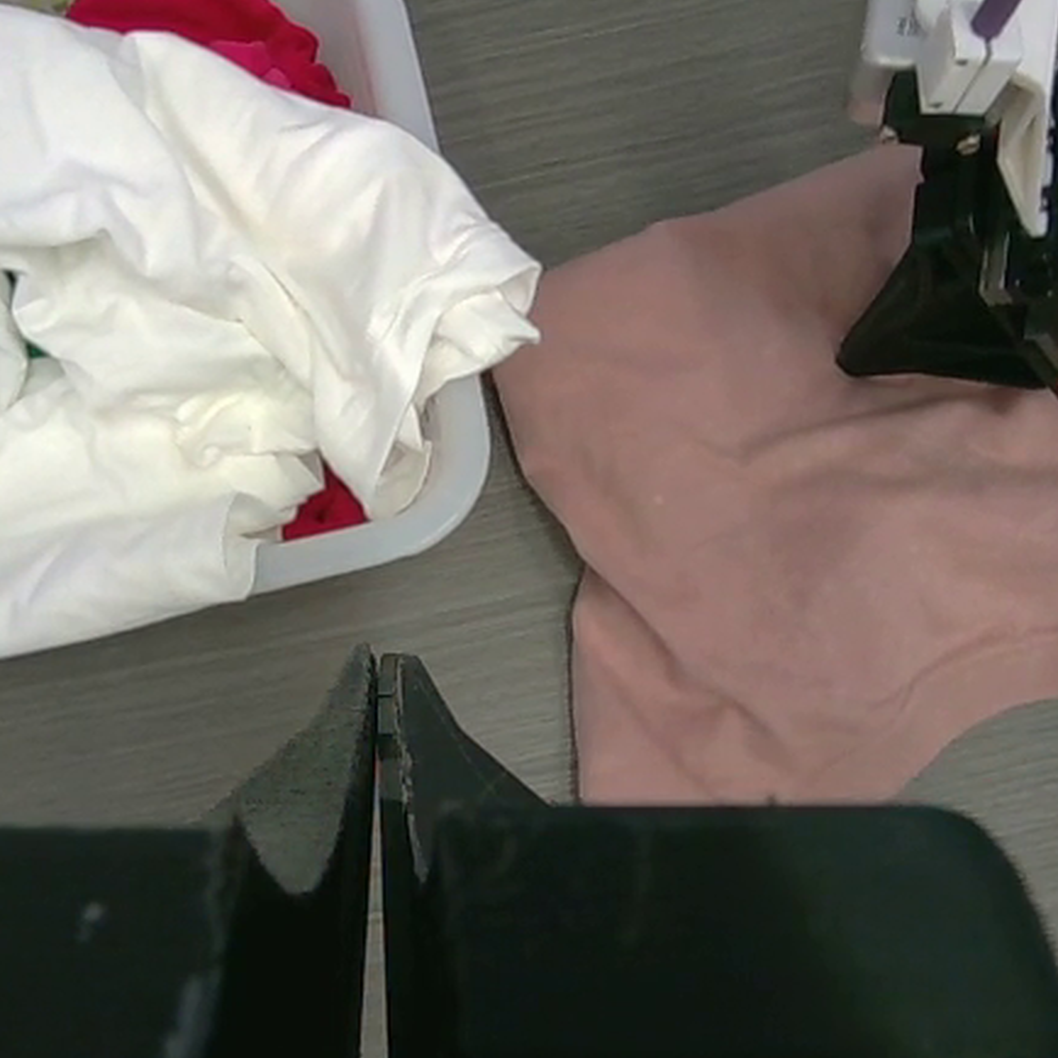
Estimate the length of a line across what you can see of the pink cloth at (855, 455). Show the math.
Physical size ≈ 24.7 cm
Opposite edges: (800, 182), (919, 770)
Size in the image = √((919 - 800)² + (770 - 182)²) = 600 px
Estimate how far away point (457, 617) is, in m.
0.39
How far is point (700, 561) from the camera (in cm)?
36.4
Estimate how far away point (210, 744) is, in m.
0.39
